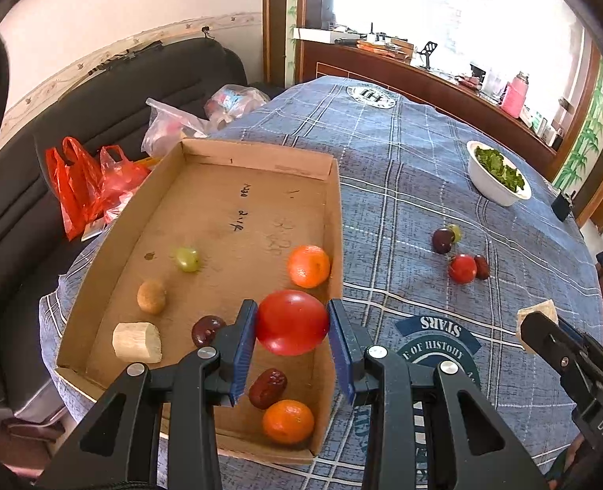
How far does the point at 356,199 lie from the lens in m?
0.292

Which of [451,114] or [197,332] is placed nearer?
[197,332]

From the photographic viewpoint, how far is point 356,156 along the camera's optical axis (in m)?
0.324

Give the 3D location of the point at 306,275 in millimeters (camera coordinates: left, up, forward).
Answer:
(-4, -25, 194)

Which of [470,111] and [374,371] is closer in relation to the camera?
[374,371]

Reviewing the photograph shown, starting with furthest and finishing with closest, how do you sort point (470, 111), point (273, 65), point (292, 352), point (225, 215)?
point (273, 65) → point (470, 111) → point (225, 215) → point (292, 352)

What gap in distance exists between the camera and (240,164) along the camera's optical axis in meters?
0.298

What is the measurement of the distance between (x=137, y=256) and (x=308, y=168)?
0.730ft

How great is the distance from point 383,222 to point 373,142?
18.7cm

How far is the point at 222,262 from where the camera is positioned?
8.50 inches

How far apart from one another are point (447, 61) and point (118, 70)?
1.395 metres

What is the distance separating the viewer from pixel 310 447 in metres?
0.119

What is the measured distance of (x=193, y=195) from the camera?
10.33 inches

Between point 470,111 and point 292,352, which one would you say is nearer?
point 292,352

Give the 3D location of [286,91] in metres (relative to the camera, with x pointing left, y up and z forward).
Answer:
(0.032, 0.358, 0.489)

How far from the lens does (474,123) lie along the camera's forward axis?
2.014ft

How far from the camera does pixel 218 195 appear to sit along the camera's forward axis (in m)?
0.266

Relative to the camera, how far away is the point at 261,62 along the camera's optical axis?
1199 mm

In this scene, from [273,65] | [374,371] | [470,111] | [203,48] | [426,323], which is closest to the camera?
[374,371]

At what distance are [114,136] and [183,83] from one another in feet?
1.264

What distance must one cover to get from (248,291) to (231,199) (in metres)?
0.116

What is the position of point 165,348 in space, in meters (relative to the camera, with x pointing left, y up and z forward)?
(0.109, -0.084, 0.161)

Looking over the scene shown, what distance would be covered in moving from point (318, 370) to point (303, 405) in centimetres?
3.3
